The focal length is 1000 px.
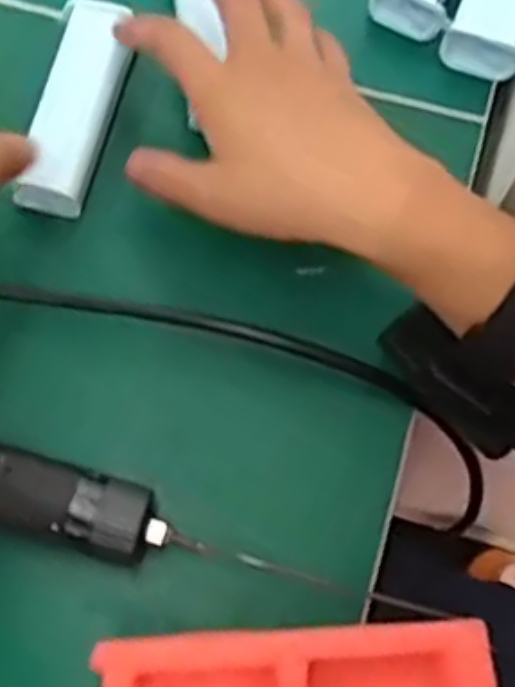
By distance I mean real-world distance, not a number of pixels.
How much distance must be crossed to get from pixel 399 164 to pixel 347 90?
0.052 metres

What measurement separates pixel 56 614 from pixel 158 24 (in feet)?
0.858

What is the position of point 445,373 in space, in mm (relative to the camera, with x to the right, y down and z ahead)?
(75, 13, 412)

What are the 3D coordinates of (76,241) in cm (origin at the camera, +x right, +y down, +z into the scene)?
(-8.5, -4.8, 46.5)

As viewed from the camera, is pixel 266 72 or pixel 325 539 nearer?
pixel 266 72

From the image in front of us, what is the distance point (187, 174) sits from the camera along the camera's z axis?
1.377ft

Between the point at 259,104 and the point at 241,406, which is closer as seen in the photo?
the point at 259,104

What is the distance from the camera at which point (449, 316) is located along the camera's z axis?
389mm

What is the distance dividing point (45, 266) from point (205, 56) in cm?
11.9

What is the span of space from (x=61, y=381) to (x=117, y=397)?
2.8cm

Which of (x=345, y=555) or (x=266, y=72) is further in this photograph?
(x=345, y=555)

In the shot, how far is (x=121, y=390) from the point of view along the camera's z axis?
1.552 ft

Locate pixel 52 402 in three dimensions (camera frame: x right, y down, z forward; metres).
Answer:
(-0.097, 0.028, 0.465)

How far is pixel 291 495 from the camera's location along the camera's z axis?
485 millimetres

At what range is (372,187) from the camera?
1.239 feet

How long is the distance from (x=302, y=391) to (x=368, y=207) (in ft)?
0.429

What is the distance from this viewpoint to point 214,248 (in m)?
0.467

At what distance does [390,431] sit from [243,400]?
0.071 m

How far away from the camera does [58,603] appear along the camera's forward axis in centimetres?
42.5

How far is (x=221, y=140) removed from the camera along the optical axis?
414 millimetres

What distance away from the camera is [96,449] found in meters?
0.470
